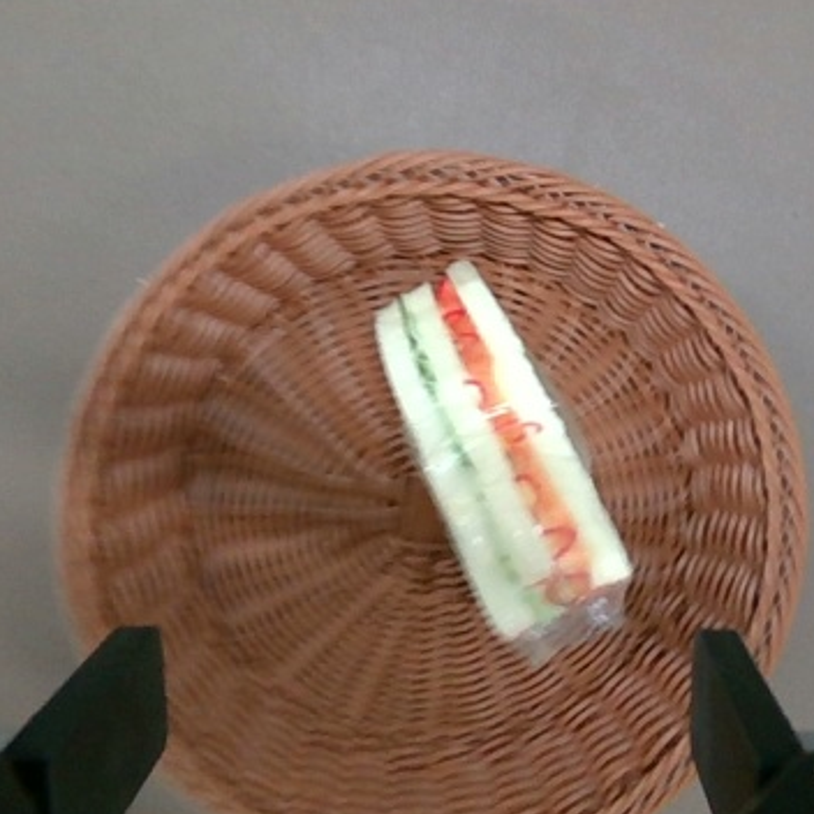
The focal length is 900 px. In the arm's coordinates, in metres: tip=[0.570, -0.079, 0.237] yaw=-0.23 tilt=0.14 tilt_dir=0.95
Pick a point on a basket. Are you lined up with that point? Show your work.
Basket: pixel (250, 516)
Spot straight below the gripper: (441, 495)
Gap right in the image ≈ -0.083 m
Gap up in the image ≈ -0.026 m
Image right, in the arm's axes = (cos(yaw), sin(yaw)) = (cos(-0.23), sin(-0.23)) = (0.974, -0.228)
Image up, in the arm's axes = (-sin(yaw), cos(yaw)) = (0.228, 0.974)
Move = gap right * image right + gap up * image up = -0.083 * (0.974, -0.228) + (-0.026) * (0.228, 0.974) = (-0.087, -0.006) m
Goal = tip + move = (0.570, -0.079) + (-0.087, -0.006) = (0.483, -0.085) m
Distance to move = sqrt((-0.087)^2 + (-0.006)^2) = 0.087 m
Lined up (within 0.02 m)? 0.087 >= 0.02, so no
